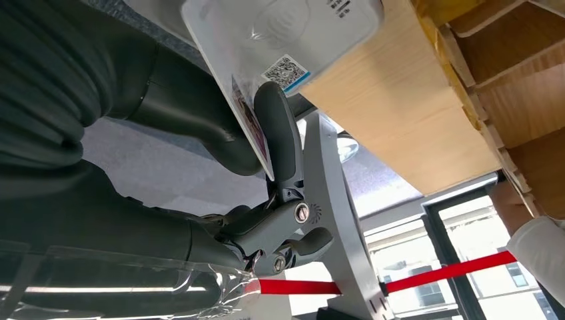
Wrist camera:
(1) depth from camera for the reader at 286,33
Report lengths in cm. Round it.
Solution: It's about 15 cm away.
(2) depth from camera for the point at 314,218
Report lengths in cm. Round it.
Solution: It's about 128 cm away.
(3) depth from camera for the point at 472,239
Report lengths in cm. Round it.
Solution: It's about 302 cm away.
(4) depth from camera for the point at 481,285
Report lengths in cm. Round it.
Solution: It's about 282 cm away.
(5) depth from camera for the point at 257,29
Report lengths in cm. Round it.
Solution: It's about 14 cm away.
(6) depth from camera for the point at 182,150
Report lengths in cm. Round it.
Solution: It's about 158 cm away.
